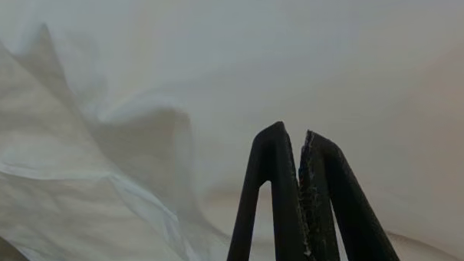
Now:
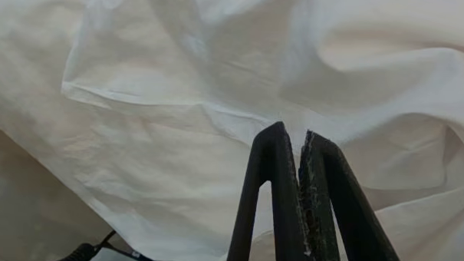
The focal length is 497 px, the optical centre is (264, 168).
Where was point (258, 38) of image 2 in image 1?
[146, 144]
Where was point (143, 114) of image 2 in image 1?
[44, 188]
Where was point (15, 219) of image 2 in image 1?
out of view
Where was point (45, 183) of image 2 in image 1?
out of view
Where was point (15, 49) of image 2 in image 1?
out of view
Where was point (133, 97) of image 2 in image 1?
[29, 172]
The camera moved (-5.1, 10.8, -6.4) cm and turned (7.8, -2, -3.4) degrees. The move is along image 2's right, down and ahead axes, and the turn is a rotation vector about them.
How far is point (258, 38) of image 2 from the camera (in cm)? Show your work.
Same point in image 1: (146, 144)
Lens distortion: small
With the camera's turn undone = (146, 144) rotated by (-7.8, 2, 3.4) degrees = (164, 205)
Shift in y = 205 - 38 = 167 px
Pixels from centre = 205 - 168 = 37 px
Depth = (focal length * move down - pixels from centre * move ahead) / shift = (497 * 10.8 - 37 * (-6.4)) / 167 = (5367.6 - (-236.8)) / 167 = 5604.4 / 167 = 33.6 cm
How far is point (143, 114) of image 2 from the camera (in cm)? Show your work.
Same point in image 1: (44, 188)
Lens distortion: small
With the camera's turn undone = (44, 188) rotated by (-7.8, 2, 3.4) degrees = (59, 243)
Shift in y = 243 - 114 = 129 px
Pixels from centre = 243 - 168 = 75 px
Depth = (focal length * move down - pixels from centre * move ahead) / shift = (497 * 10.8 - 75 * (-6.4)) / 129 = (5367.6 - (-480)) / 129 = 5847.6 / 129 = 45.3 cm
